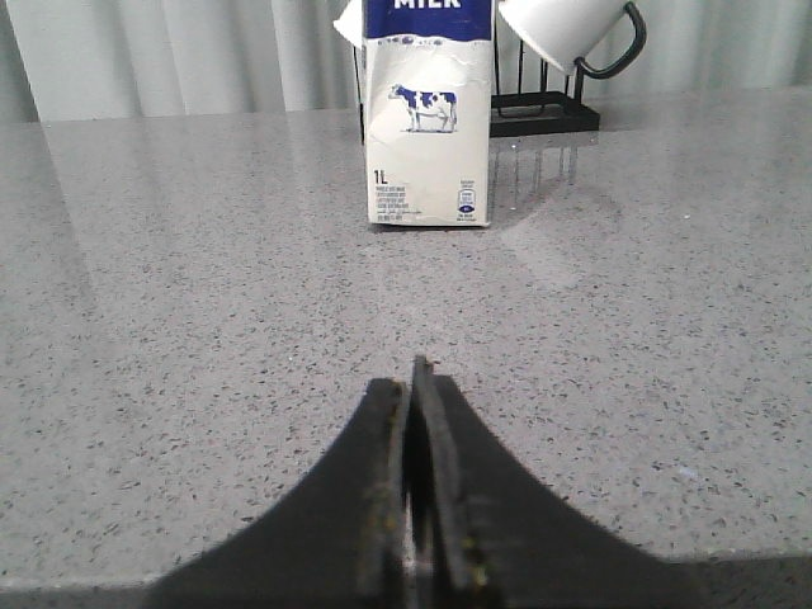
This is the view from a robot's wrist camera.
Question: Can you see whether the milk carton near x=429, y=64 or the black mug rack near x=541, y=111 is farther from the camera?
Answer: black mug rack

